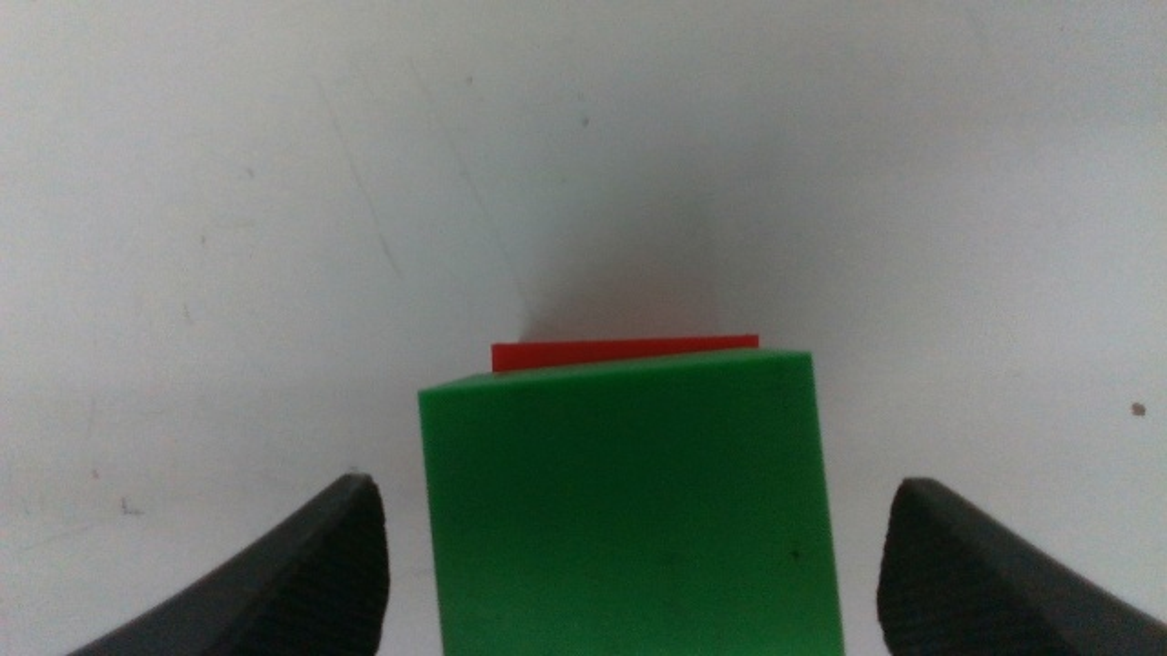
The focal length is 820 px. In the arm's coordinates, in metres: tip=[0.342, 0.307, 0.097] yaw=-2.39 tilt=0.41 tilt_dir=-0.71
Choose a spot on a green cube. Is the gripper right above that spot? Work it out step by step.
Green cube: pixel (629, 502)
Where the gripper would land: (629, 545)
Gap right in the picture ≈ 0.000 m
Gap up in the picture ≈ 0.007 m
Picture right, in the arm's axes = (cos(yaw), sin(yaw)) = (cos(-2.39), sin(-2.39)) = (-0.731, -0.683)
Picture up, in the arm's axes = (-sin(yaw), cos(yaw)) = (0.683, -0.731)
Move = gap right * picture right + gap up * picture up = 0.000 * (-0.731, -0.683) + 0.007 * (0.683, -0.731) = (0.005, -0.005) m
New position = tip + move = (0.342, 0.307) + (0.005, -0.005) = (0.347, 0.302) m
Distance to move = sqrt(0.005^2 + (-0.005)^2) = 0.007 m
Lined up (within 0.02 m)? 0.007 < 0.02, so yes
